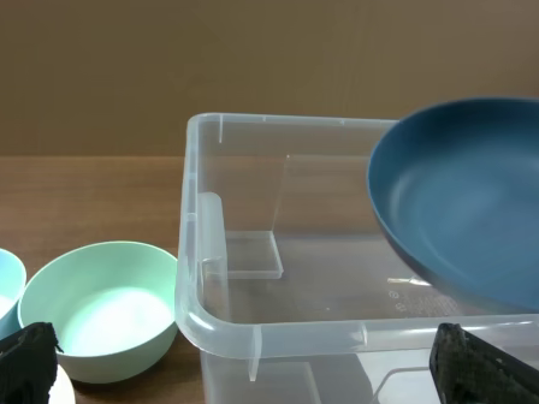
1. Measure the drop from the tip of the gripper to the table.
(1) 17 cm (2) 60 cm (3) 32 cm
(1)
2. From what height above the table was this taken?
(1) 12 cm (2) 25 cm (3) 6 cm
(2)
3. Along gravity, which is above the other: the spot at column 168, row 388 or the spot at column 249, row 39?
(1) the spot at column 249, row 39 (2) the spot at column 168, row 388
(1)
